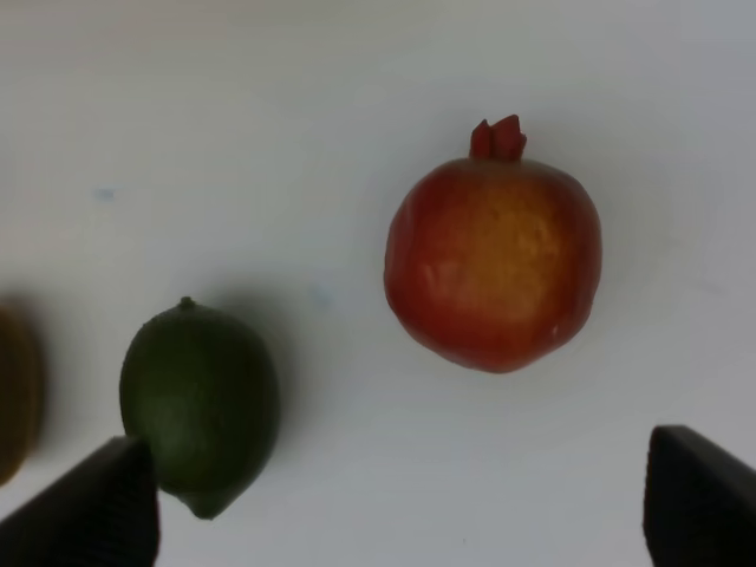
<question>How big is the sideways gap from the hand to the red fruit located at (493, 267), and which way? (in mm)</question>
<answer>right by 33 mm</answer>
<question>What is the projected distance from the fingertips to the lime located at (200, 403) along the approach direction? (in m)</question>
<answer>0.123 m</answer>
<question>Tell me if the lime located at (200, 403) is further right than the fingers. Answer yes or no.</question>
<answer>no</answer>
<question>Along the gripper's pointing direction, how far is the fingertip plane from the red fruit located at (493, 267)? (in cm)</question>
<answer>11.6 cm</answer>
